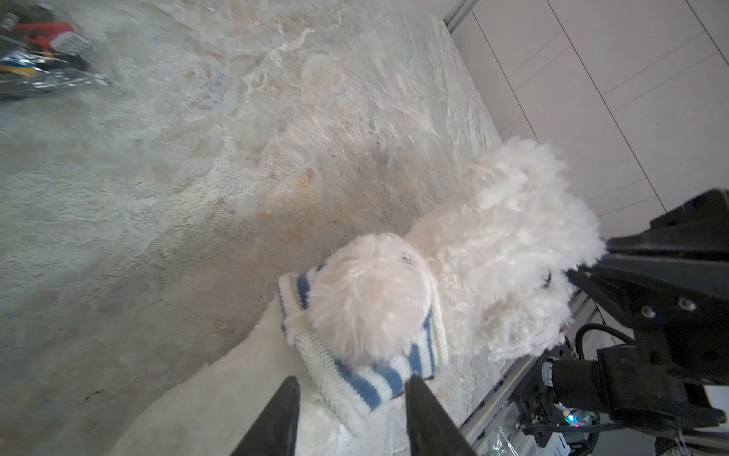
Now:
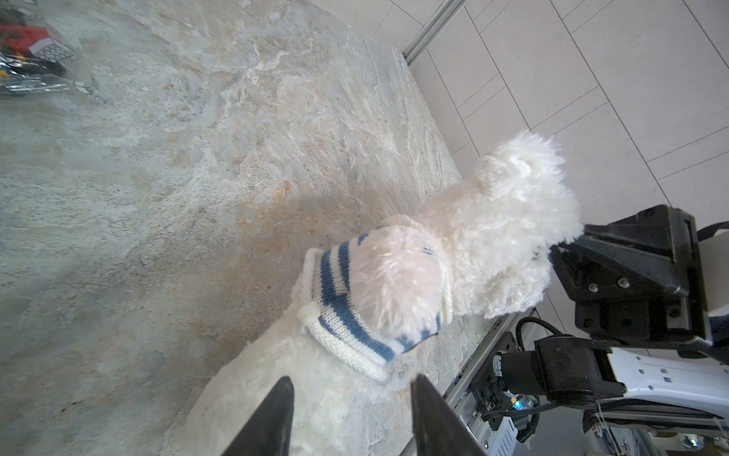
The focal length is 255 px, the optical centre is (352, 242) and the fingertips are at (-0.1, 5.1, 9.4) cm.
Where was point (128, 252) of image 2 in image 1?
[148, 245]
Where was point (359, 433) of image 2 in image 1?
[382, 439]
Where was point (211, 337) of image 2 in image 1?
[228, 332]
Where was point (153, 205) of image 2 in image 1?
[173, 197]
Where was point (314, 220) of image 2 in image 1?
[338, 210]
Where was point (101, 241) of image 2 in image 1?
[124, 234]
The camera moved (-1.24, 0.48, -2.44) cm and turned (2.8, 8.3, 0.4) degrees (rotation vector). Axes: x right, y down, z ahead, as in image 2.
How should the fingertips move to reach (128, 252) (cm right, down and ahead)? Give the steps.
In image 1: (148, 245)
Lens distortion: small
Without the rotation = (148, 245) rotated by (-2.8, -8.3, -0.4) degrees = (78, 261)
Shift in x = 78 − 128 = -50 px
Pixels from centre = 78 − 352 = -274 px
Depth = (focal length × move right − pixels from centre × move ahead) ÷ shift = (255 × (-1.24) − (-274) × (-2.44)) ÷ (-50) = (-316.2 − 668.56) ÷ (-50) = -984.76 ÷ (-50) = 19.7 cm
Right of the camera = (x − centre x) × depth ÷ focal length = (128 − 352) × 19.7 ÷ 255 = -17.3 cm
Down from the camera = (y − centre y) × depth ÷ focal length = (252 − 242) × 19.7 ÷ 255 = 0.8 cm
Offset = (right, down, depth) − fingertips = (-17.3, 0.8, 19.7) − (-0.1, 5.1, 9.4) = (-17.2, -4.3, 10.3) cm
Between the fingers? no
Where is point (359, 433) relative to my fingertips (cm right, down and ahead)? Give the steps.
In image 1: (382, 439)
Lens distortion: small
Without the rotation = (382, 439) rotated by (-2.8, -8.3, -0.4) degrees = (347, 458)
Shift in y = 458 − 433 = 25 px
Pixels from centre = 458 − 242 = 216 px
Depth = (focal length × move down − pixels from centre × move ahead) ÷ shift = (255 × 0.48 − 216 × (-2.44)) ÷ 25 = (122.4 − (-527.04)) ÷ 25 = 649.44 ÷ 25 = 26.0 cm
Right of the camera ≈ 0.8 cm
Down from the camera ≈ 18.1 cm
Offset = (right, down, depth) − fingertips = (0.8, 18.1, 26.0) − (-0.1, 5.1, 9.4) = (0.9, 13.0, 16.6) cm
Between the fingers? no
